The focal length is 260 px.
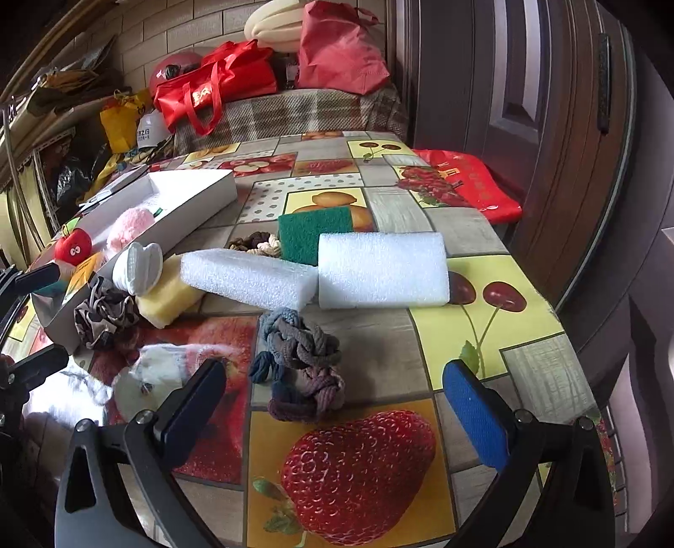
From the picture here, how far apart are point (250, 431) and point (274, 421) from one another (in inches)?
0.58

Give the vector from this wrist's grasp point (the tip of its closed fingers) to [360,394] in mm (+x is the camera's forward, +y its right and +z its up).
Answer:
(7, 14, -25)

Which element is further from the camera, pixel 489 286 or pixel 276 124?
pixel 276 124

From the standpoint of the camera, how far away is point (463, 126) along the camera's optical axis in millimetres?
623

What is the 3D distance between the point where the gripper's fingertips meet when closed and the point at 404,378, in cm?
4.5

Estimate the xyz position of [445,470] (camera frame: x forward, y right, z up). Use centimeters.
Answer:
(9.9, 5.7, -9.5)

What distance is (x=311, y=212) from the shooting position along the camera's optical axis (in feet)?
0.643

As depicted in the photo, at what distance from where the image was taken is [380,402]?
132 mm

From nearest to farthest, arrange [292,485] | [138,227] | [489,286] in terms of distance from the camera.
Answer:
1. [292,485]
2. [489,286]
3. [138,227]

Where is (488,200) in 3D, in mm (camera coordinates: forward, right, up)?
(515, 365, 200)

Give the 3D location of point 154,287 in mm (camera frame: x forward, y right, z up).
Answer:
(159, -133, -2)

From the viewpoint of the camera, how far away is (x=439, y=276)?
0.165m

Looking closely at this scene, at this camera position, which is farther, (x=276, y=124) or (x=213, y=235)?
(x=276, y=124)

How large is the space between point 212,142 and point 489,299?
2.809 ft

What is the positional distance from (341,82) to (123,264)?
2.264 feet

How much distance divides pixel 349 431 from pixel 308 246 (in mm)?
131

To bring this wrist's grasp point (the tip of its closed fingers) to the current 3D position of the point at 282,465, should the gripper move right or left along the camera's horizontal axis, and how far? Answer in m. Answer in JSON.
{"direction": "left", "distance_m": 0.027}

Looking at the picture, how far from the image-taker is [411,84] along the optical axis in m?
0.589

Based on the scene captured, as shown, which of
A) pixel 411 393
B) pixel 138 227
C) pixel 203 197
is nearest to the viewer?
pixel 411 393

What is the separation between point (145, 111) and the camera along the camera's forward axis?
664 mm

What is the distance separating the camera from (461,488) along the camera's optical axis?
0.295ft

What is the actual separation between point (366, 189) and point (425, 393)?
27.0 centimetres

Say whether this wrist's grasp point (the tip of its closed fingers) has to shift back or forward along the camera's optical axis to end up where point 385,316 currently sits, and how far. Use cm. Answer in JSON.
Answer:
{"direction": "forward", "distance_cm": 4.5}

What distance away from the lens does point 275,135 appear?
0.676 meters

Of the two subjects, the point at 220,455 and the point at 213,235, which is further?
the point at 213,235

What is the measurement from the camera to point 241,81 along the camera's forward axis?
21.49 inches

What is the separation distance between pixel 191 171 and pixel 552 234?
1.761 feet
